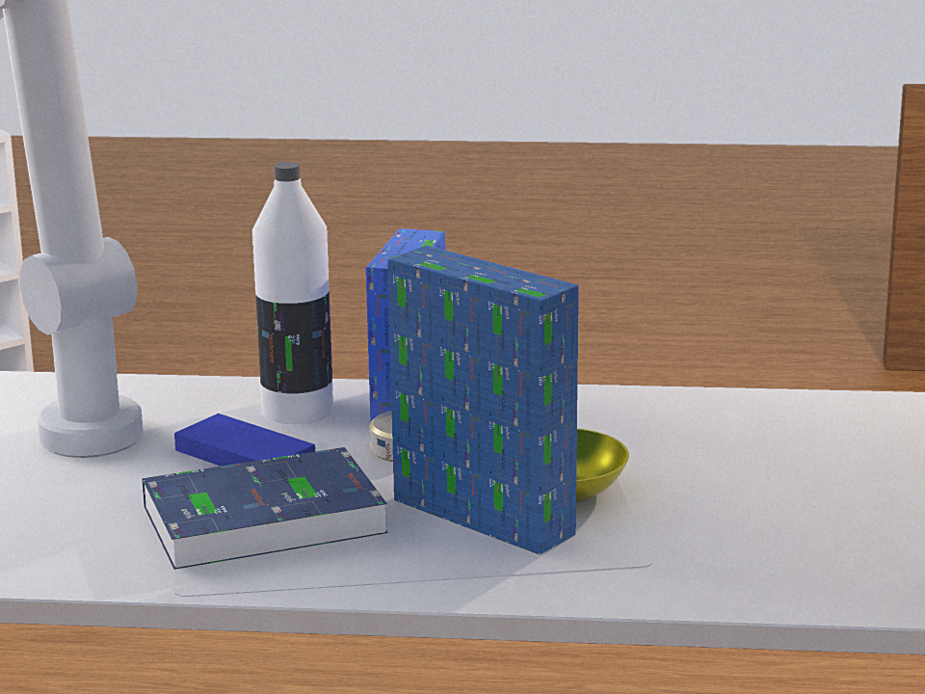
the book at column 262, row 507 range from camera = 2.02 m
straight-line distance the box at column 485, row 395 to the bottle at column 293, row 304 = 0.38 m
distance from camera to the spot at column 112, row 395 = 2.25 m
the box at column 485, row 395 camera distance = 1.97 m
